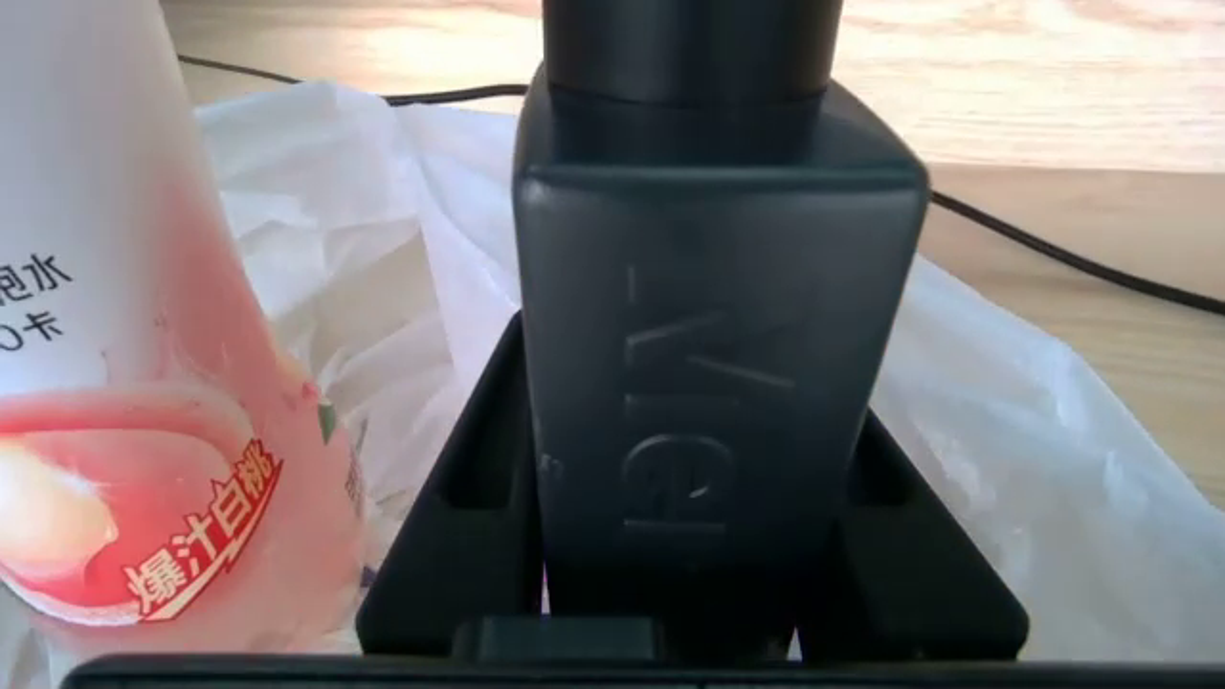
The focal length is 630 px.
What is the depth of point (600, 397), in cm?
6.5
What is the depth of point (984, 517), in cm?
17.2
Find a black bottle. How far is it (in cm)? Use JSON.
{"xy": [720, 190], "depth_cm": 5.3}
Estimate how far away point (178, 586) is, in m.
0.117
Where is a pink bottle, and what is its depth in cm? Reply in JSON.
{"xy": [180, 481], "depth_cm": 11.1}
